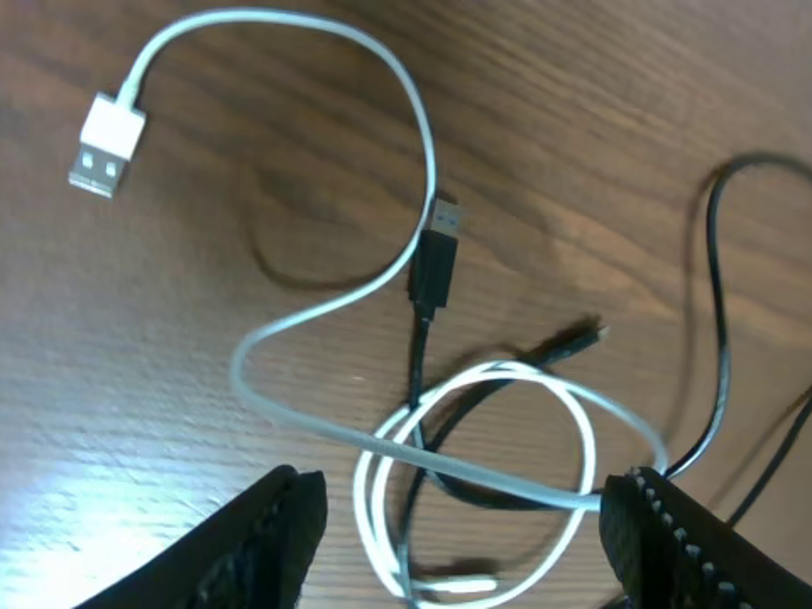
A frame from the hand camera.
Input: Length of the USB plug at (114, 126) (longest side) in meters? Leave out the unit.
Output: 0.027
